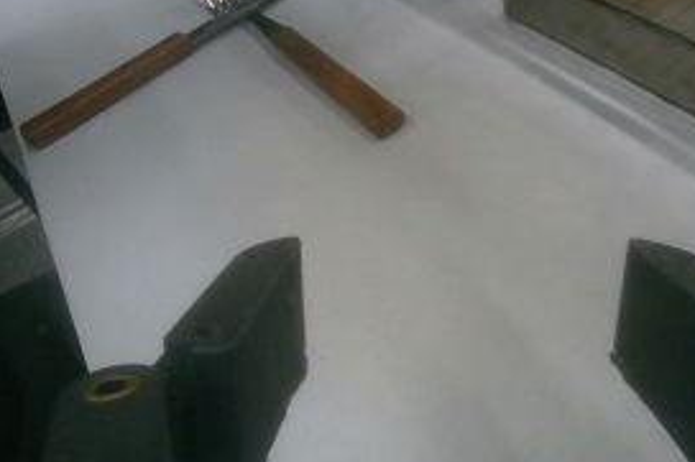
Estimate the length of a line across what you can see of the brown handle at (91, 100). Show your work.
Actual span ≈ 9.6 cm
Opposite edges: (27, 139), (190, 42)
Span in the image = √((190 − 27)² + (139 − 42)²) = 190 px
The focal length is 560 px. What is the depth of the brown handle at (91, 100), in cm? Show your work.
Depth = focal length × actual span / span in the image = 560 × 9.6 / 190 = 28.3 cm
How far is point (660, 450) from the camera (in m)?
0.153
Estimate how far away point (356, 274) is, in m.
0.203
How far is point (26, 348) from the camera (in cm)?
27.1
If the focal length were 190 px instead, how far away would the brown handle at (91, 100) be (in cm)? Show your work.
Depth = focal length × actual span / span in the image = 190 × 9.6 / 190 = 9.6 cm
